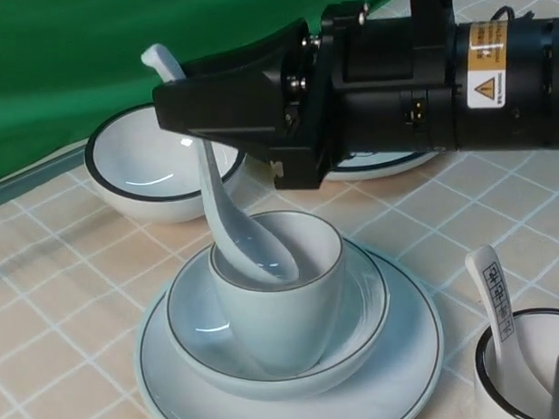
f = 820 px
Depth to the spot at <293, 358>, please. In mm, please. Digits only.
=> 448
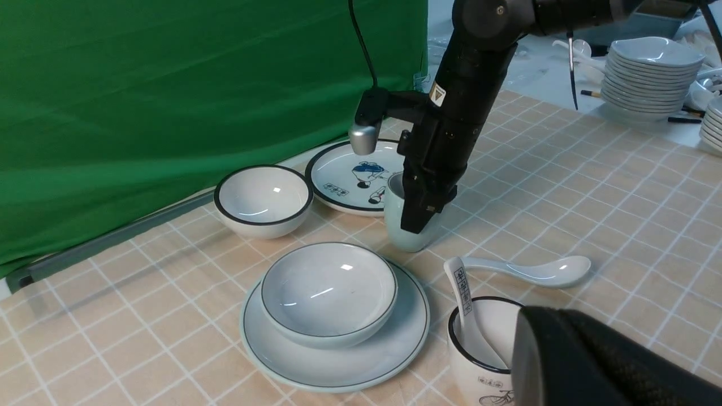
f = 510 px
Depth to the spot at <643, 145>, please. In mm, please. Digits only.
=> 801
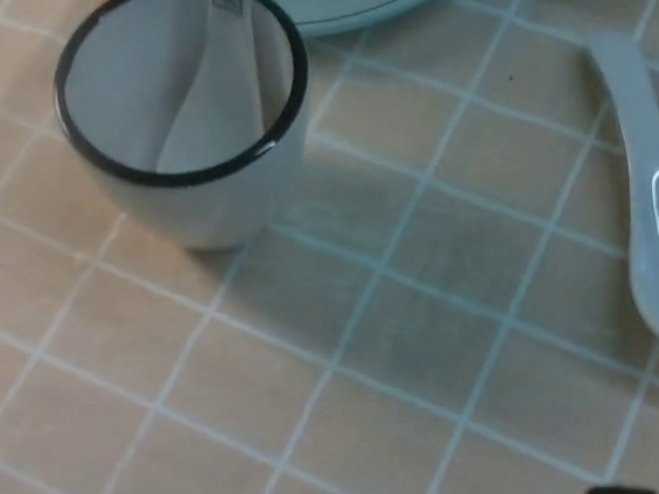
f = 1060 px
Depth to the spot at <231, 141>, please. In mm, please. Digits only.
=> 369
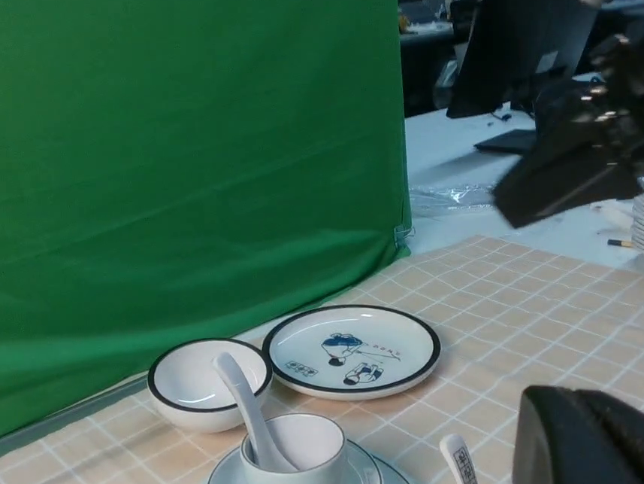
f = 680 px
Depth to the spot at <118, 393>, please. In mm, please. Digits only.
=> 693
